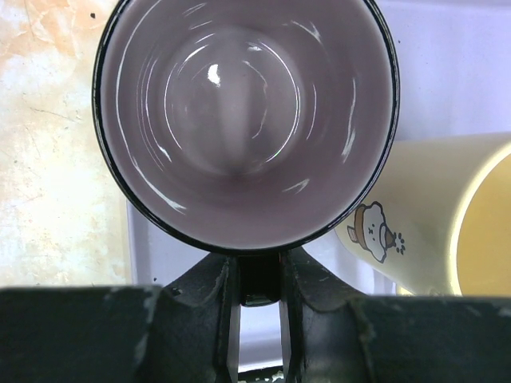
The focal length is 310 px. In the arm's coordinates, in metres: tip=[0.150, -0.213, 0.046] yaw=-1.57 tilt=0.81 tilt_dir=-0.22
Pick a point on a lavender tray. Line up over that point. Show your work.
Lavender tray: pixel (455, 64)
Spot straight below the gripper: (248, 219)
Error right in the image ≈ 0.136 m
Error up in the image ≈ 0.096 m
Image right, in the arm's axes = (cos(yaw), sin(yaw)) = (cos(-1.57), sin(-1.57)) = (0.001, -1.000)
Image up, in the arm's axes = (-sin(yaw), cos(yaw)) = (1.000, 0.001)
Move = error right × image right + error up × image up = 0.136 × (0.001, -1.000) + 0.096 × (1.000, 0.001) = (0.096, -0.136) m
Goal = tip + move = (0.150, -0.213) + (0.096, -0.136) = (0.246, -0.349) m
Length of the move = √(0.096² + (-0.136)²) = 0.166 m
Lined up before the move (within 0.02 m)? 0.166 ≥ 0.02, so no
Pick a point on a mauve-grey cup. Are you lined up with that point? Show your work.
Mauve-grey cup: pixel (243, 120)
Spot straight below the gripper: (248, 219)
Error right in the image ≈ -0.010 m
Error up in the image ≈ 0.051 m
Image right, in the arm's axes = (cos(yaw), sin(yaw)) = (cos(-1.57), sin(-1.57)) = (0.001, -1.000)
Image up, in the arm's axes = (-sin(yaw), cos(yaw)) = (1.000, 0.001)
Move = error right × image right + error up × image up = -0.010 × (0.001, -1.000) + 0.051 × (1.000, 0.001) = (0.051, 0.010) m
Goal = tip + move = (0.150, -0.213) + (0.051, 0.010) = (0.201, -0.203) m
Length of the move = √(0.051² + 0.010²) = 0.052 m
Lined up (within 0.02 m)? 0.052 ≥ 0.02, so no
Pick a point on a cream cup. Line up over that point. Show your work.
Cream cup: pixel (432, 223)
Spot straight below the gripper: (248, 219)
Error right in the image ≈ 0.051 m
Error up in the image ≈ 0.011 m
Image right, in the arm's axes = (cos(yaw), sin(yaw)) = (cos(-1.57), sin(-1.57)) = (0.001, -1.000)
Image up, in the arm's axes = (-sin(yaw), cos(yaw)) = (1.000, 0.001)
Move = error right × image right + error up × image up = 0.051 × (0.001, -1.000) + 0.011 × (1.000, 0.001) = (0.011, -0.051) m
Goal = tip + move = (0.150, -0.213) + (0.011, -0.051) = (0.161, -0.264) m
Length of the move = √(0.011² + (-0.051)²) = 0.052 m
Lined up before the move (within 0.02 m)? 0.052 ≥ 0.02, so no
